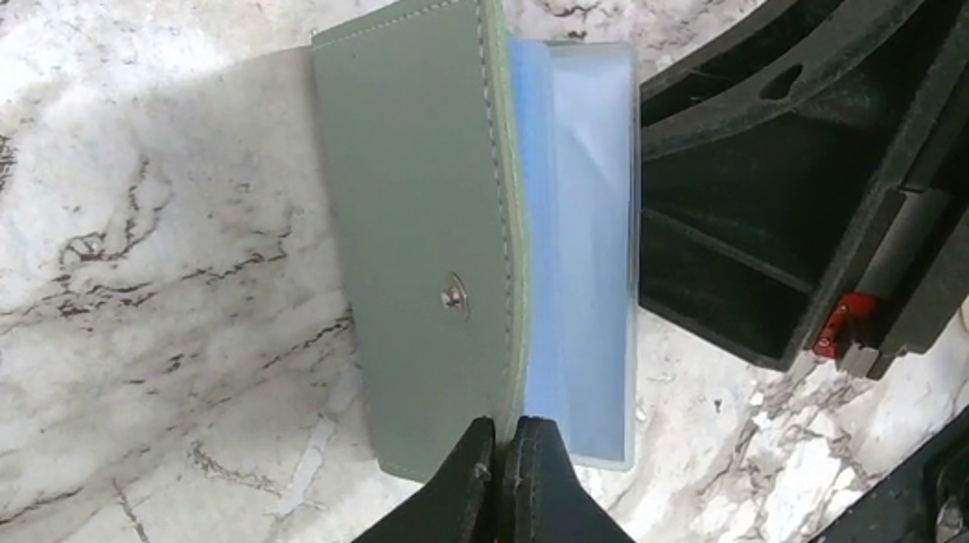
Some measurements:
the sage-green bifold card holder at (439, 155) side relative to gripper (left/right)	left
jaw tips to the sage-green bifold card holder forward along the tool axis	1.6 in
